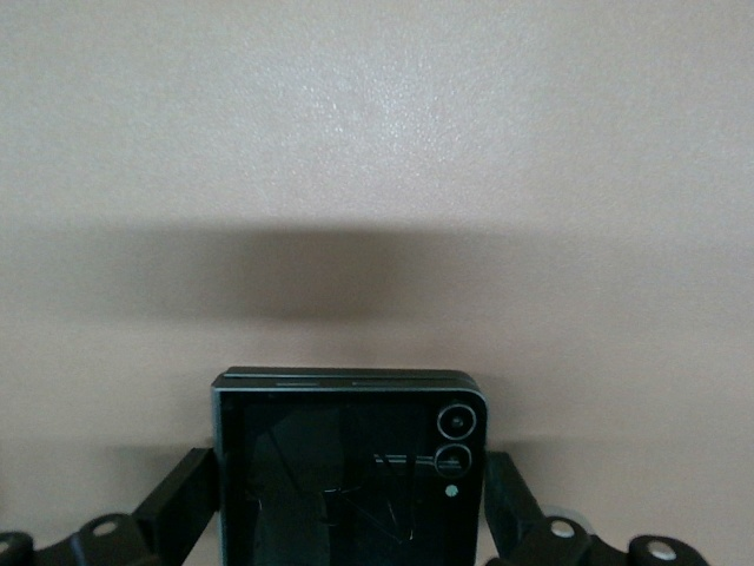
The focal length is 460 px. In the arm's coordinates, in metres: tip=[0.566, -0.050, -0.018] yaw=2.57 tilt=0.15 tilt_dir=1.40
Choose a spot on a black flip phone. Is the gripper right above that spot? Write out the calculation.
Black flip phone: pixel (351, 466)
Spot straight below the gripper: (352, 460)
Error right in the picture ≈ 0.000 m
Error up in the picture ≈ 0.014 m
Picture right, in the arm's axes = (cos(yaw), sin(yaw)) = (cos(2.57), sin(2.57)) = (-0.841, 0.541)
Picture up, in the arm's axes = (-sin(yaw), cos(yaw)) = (-0.541, -0.841)
Move = error right × picture right + error up × picture up = 0.000 × (-0.841, 0.541) + 0.014 × (-0.541, -0.841) = (-0.008, -0.012) m
Target = tip + move = (0.566, -0.050) + (-0.008, -0.012) = (0.558, -0.062) m
Length of the move = √((-0.008)² + (-0.012)²) = 0.014 m
Lined up (within 0.02 m)? 0.014 < 0.02, so yes
